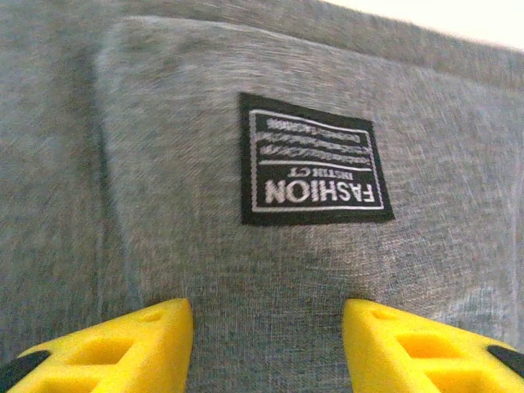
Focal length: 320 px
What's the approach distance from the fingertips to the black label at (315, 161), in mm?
Counting only the direction the gripper points, the black label at (315, 161) is ahead of the jaw tips by 36mm.
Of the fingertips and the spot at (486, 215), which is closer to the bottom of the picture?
The fingertips are closer to the bottom edge than the spot at (486, 215).
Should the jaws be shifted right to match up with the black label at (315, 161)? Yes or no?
Yes.
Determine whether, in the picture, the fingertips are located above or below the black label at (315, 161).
In the picture, the fingertips are below the black label at (315, 161).
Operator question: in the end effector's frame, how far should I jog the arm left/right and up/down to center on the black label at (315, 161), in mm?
To center the black label at (315, 161) on the tool axis, the gripper moves 16mm right and 35mm up.
